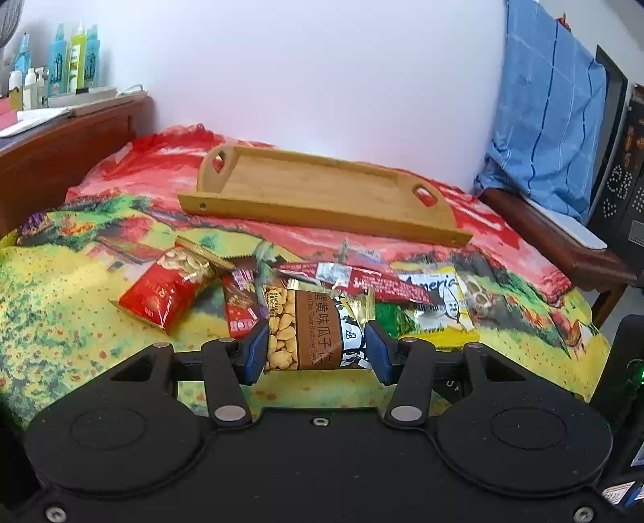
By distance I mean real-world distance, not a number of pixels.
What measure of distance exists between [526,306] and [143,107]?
3.059 feet

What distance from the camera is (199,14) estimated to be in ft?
1.717

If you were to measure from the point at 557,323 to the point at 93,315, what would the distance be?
51.5 centimetres

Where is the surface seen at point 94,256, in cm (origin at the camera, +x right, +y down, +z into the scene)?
(-22.6, 0.2, 23.9)

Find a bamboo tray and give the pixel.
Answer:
(322, 197)

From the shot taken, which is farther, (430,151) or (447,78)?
(430,151)

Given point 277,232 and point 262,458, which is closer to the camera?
point 262,458

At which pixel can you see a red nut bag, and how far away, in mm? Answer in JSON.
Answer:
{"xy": [169, 290], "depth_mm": 194}

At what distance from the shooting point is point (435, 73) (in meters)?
0.643

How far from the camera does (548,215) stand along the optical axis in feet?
2.104

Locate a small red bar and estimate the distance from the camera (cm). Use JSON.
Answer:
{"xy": [240, 306], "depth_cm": 21.6}

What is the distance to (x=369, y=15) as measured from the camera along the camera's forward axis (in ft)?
1.833

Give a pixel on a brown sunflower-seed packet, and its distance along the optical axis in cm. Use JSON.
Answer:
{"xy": [310, 324], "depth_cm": 14.9}

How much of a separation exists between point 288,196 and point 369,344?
0.973 ft

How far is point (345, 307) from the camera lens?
0.162 m

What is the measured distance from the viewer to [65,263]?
0.223m

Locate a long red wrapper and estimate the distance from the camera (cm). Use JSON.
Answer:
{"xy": [362, 282], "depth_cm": 24.7}

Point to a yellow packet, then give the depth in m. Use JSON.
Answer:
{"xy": [439, 306], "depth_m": 0.254}

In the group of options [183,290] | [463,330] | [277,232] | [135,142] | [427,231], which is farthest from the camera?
[135,142]

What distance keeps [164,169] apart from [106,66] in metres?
0.518

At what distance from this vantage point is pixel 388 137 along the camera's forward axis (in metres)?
0.741

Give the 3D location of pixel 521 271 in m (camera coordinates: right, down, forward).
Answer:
(0.314, 0.027, 0.392)

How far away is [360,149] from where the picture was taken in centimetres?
75.7
